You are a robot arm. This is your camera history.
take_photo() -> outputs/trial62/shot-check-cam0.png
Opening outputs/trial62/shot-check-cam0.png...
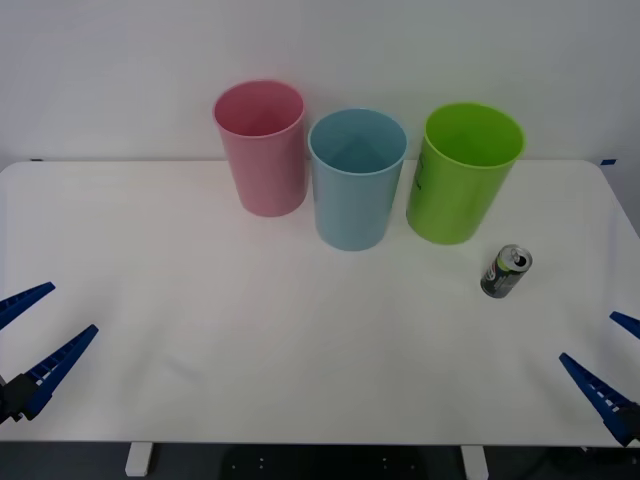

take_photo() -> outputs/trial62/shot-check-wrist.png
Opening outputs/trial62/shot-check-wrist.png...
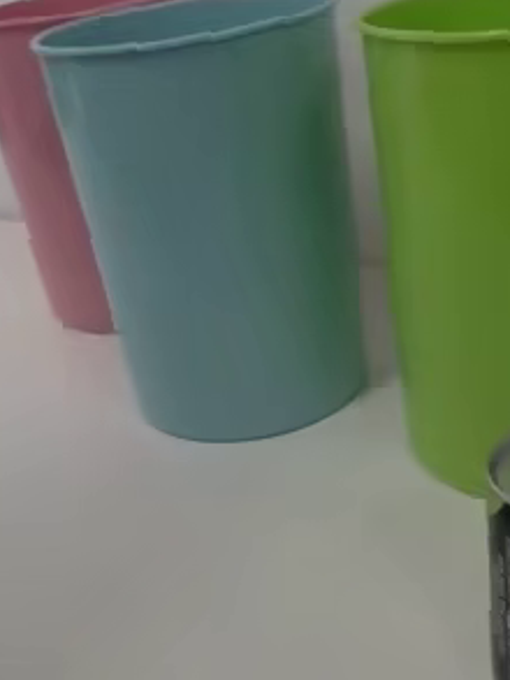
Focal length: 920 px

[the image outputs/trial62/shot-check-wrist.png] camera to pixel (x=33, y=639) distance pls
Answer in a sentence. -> The camera is 402mm from pixel (x=33, y=639).
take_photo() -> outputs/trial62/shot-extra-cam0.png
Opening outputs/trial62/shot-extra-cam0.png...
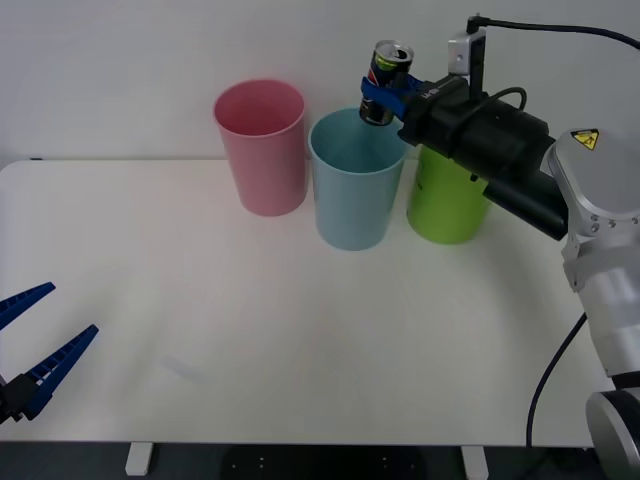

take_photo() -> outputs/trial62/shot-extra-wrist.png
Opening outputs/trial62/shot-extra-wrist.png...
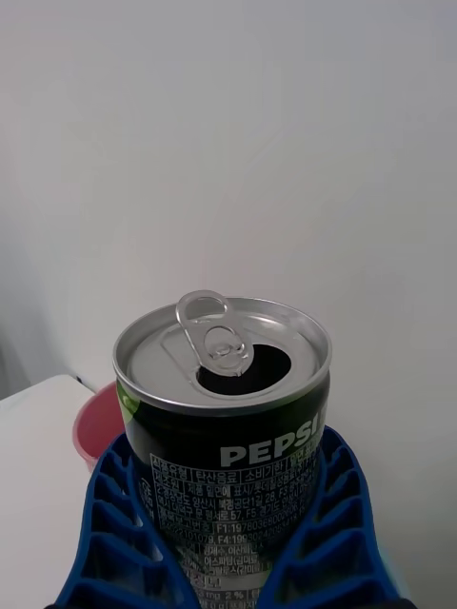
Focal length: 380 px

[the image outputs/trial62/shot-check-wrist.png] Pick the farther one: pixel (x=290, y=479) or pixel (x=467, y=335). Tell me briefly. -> Looks like pixel (x=290, y=479).
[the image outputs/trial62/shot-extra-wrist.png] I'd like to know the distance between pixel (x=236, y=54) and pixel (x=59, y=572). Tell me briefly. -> 569mm
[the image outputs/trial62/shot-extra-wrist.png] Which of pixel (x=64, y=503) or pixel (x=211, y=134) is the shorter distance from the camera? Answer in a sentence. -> Pixel (x=211, y=134) is nearer.
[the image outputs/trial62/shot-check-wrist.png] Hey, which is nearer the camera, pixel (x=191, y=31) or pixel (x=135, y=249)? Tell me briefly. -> Should be pixel (x=135, y=249).
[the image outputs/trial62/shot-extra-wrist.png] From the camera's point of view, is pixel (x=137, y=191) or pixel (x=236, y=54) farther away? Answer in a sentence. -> Pixel (x=137, y=191) is farther.
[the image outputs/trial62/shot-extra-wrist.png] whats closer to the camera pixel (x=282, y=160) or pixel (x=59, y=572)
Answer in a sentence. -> It's pixel (x=282, y=160).
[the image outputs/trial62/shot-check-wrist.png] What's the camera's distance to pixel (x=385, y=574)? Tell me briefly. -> 402mm, roughly.
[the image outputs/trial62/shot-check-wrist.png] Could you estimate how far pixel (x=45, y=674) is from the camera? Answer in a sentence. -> It's about 382mm away.
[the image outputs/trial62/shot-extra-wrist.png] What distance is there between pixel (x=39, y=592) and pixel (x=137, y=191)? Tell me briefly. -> 471mm
